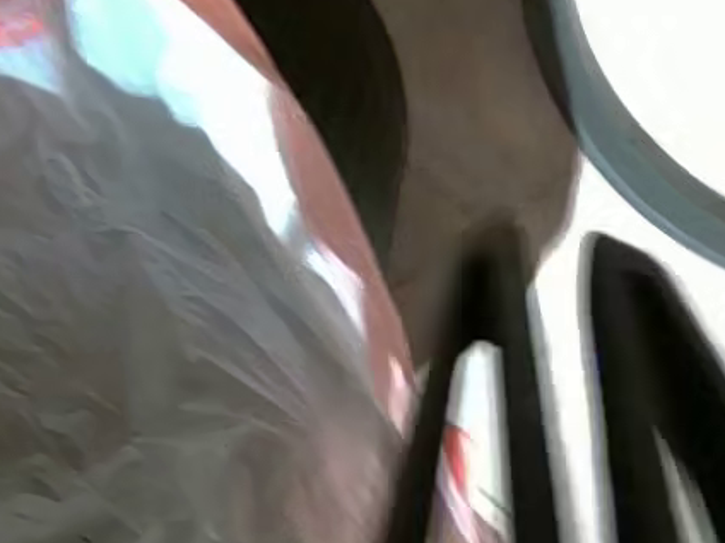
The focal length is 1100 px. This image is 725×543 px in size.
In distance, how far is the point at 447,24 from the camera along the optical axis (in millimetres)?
347

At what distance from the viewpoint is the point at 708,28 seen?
0.329 meters

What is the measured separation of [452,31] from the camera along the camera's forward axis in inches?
13.70

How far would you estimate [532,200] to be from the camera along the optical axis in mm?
382

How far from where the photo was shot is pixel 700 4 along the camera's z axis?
12.80 inches

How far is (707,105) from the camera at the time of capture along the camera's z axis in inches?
13.58
